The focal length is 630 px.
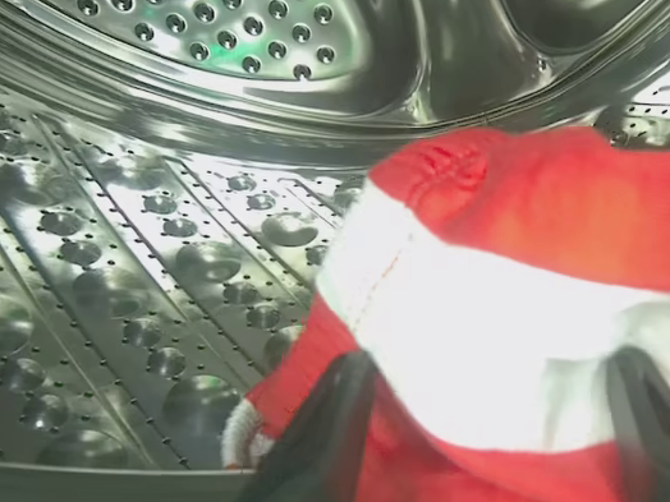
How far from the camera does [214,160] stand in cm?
34.4

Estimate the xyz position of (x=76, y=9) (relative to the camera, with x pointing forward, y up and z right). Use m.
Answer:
(0.354, 0.118, -0.123)

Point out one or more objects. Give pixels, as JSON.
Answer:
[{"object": "garment", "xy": [616, 205]}]

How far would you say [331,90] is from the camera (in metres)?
0.37

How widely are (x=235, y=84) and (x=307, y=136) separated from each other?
4.5 cm

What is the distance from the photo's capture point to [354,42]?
1.186 ft

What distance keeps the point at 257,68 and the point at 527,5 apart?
153 mm

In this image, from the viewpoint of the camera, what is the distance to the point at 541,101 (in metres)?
0.36

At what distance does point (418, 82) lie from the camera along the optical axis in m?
0.37

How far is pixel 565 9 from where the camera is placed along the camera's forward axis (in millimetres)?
343

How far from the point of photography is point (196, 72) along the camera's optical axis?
0.36 m

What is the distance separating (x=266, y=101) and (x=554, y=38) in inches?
6.55

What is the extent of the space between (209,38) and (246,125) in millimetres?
47

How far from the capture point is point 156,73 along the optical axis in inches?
14.12

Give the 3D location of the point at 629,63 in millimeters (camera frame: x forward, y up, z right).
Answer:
(341, 111, 169)
